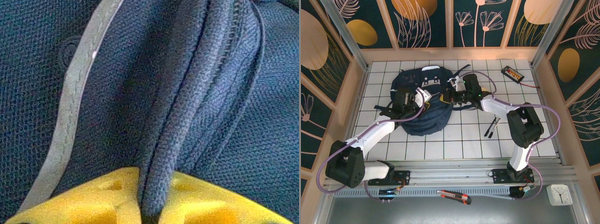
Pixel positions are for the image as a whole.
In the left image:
in-plane offset from the tool axis to the fabric ridge near 194,49 (centimeters; positive means right and up) = [+1.2, +3.9]
